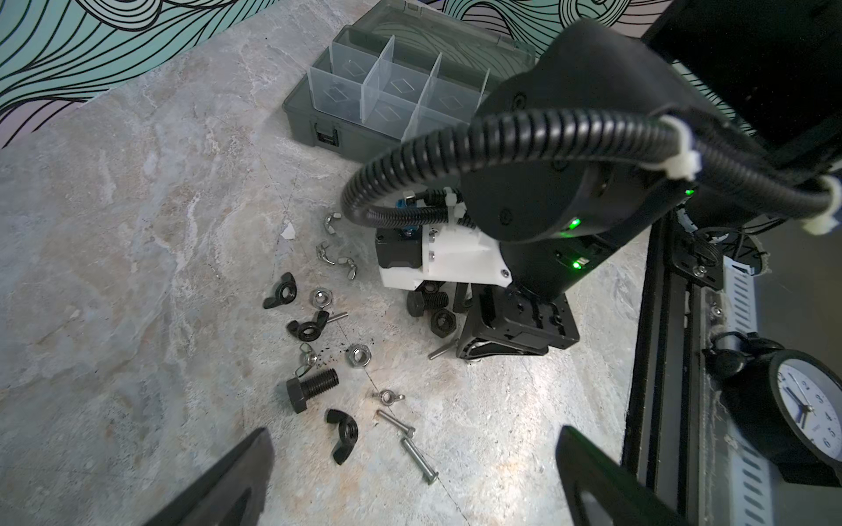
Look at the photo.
> Work out the vector from the gripper's fingertips to the black bolt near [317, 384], giving x, y, z in inches along the camera axes x forward, y right, z up.
(6.2, -3.3, -1.7)
> Measured from the gripper fingertips, where does the thin screw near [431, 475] sit? Use inches and the camera axes x forward, y right, z up, and give x, y, z.
(5.9, 0.5, -4.4)
> Using camera axes x forward, y right, z up, what displacement in inches would take the gripper's fingertips to the black nut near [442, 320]?
(8.4, 1.1, -0.1)
